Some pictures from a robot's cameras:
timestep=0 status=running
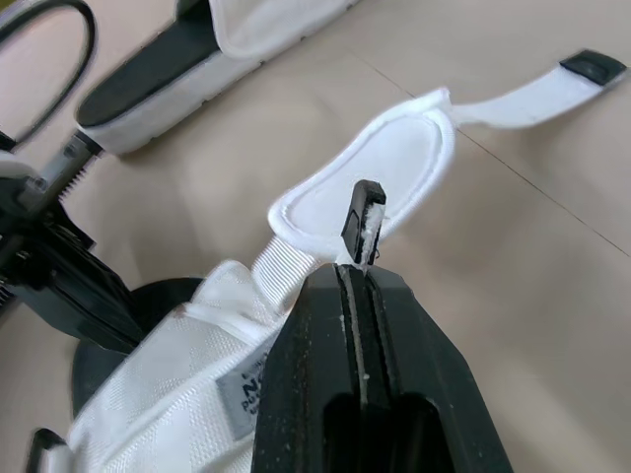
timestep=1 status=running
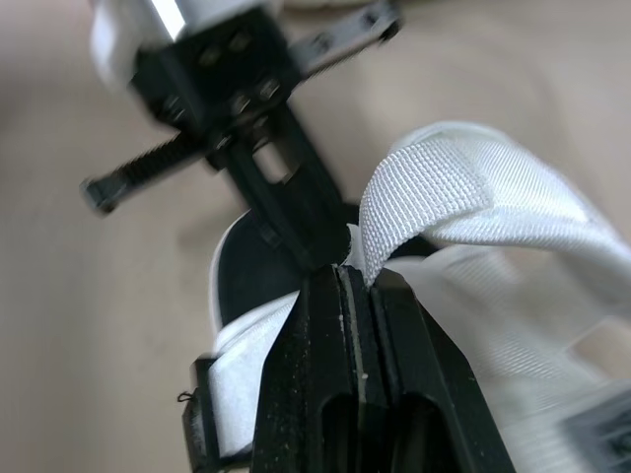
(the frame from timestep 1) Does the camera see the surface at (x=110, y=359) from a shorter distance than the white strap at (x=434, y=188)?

No

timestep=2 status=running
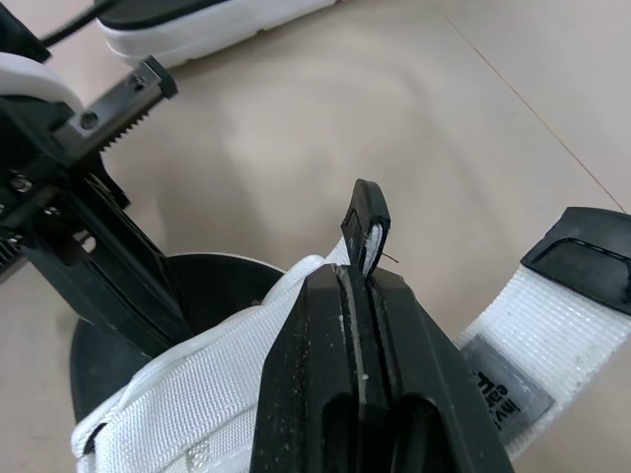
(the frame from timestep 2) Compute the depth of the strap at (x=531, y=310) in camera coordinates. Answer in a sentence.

The distance between the lens and the strap at (x=531, y=310) is 8.9 cm.

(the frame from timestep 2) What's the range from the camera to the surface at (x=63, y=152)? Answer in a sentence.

Seen from the camera, the surface at (x=63, y=152) lies at a depth of 12.1 cm.

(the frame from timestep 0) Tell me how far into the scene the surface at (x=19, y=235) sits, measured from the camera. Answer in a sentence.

The distance from the camera to the surface at (x=19, y=235) is 16.9 cm.

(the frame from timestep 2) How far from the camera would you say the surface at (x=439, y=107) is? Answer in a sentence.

The surface at (x=439, y=107) appears at a camera distance of 20.9 cm.

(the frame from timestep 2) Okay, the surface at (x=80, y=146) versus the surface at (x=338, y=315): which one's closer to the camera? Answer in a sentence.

Of the surface at (x=338, y=315) and the surface at (x=80, y=146), the one nearer the lens is the surface at (x=338, y=315).

